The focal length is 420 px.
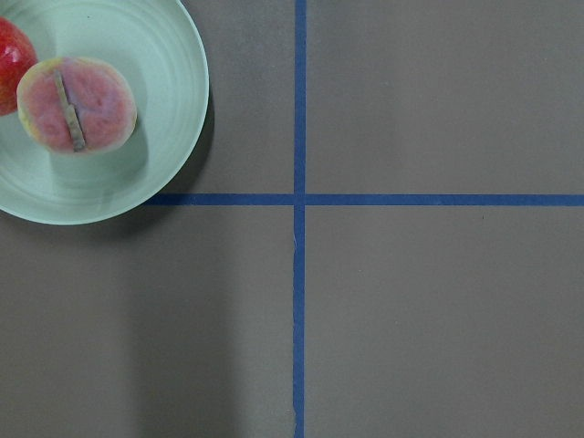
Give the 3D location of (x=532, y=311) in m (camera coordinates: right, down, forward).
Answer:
(0.219, 0.086, 0.383)

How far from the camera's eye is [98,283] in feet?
1.213

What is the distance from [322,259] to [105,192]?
197mm

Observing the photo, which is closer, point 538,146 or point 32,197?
point 32,197

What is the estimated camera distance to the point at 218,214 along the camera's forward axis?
1.230ft

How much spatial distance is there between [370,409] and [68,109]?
345 millimetres

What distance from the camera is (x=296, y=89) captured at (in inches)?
14.96

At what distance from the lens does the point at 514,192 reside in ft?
1.262

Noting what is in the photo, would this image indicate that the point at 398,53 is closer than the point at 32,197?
No

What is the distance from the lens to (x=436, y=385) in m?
0.378

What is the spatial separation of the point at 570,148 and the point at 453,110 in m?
0.115

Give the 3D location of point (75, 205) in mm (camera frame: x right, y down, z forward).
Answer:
(-182, -10, 353)

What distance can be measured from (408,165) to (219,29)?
21.0cm

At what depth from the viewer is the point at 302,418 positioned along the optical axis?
373 mm

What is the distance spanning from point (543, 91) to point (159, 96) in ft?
1.147

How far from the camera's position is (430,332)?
379mm

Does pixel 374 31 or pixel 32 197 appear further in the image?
pixel 374 31

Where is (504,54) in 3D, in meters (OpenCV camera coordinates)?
(0.196, -0.151, 0.388)

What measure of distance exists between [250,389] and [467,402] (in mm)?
196

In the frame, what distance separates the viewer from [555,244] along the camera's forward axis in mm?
385

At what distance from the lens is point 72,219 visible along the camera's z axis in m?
0.345
